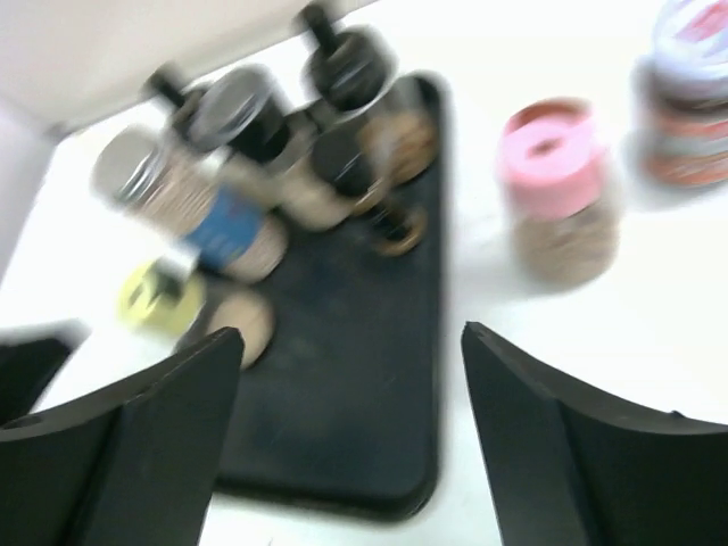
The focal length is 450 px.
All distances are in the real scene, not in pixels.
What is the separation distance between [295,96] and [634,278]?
37.5cm

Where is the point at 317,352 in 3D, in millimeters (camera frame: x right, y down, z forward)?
(-37, 58, 346)

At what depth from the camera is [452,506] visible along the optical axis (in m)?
0.263

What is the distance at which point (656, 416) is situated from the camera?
7.1cm

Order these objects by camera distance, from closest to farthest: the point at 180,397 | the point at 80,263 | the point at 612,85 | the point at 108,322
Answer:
the point at 180,397 < the point at 612,85 < the point at 108,322 < the point at 80,263

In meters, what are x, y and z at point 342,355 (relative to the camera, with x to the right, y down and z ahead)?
(-0.017, 0.058, 0.334)

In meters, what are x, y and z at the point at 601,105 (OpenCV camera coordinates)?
(0.166, -0.122, 0.313)

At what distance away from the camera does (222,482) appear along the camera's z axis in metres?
0.332

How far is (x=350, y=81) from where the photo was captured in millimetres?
282

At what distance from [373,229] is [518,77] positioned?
175 mm

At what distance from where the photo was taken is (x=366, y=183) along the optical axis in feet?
0.892

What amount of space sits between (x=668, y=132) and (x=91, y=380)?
0.533m

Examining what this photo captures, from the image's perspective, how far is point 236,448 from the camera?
347 millimetres

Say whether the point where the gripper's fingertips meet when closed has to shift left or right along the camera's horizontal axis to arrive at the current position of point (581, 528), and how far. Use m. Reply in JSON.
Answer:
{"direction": "right", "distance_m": 0.039}

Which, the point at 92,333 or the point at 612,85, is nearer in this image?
the point at 612,85

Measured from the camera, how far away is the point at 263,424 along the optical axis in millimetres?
343

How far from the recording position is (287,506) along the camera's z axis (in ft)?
1.018

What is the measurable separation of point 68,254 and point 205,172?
1.229 ft

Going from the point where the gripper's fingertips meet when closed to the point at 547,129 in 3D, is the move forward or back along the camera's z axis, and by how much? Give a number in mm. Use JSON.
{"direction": "forward", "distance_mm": 56}

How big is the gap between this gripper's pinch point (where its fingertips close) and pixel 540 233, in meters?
0.146

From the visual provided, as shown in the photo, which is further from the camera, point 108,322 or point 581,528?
point 108,322

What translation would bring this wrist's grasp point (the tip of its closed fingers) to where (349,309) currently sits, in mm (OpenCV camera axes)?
(-8, 6, 198)

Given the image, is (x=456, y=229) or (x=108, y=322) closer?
(x=456, y=229)

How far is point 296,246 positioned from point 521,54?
0.247 m

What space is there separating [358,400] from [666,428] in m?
0.266

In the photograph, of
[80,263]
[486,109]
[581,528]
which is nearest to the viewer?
[581,528]

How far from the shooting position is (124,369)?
1.456 feet
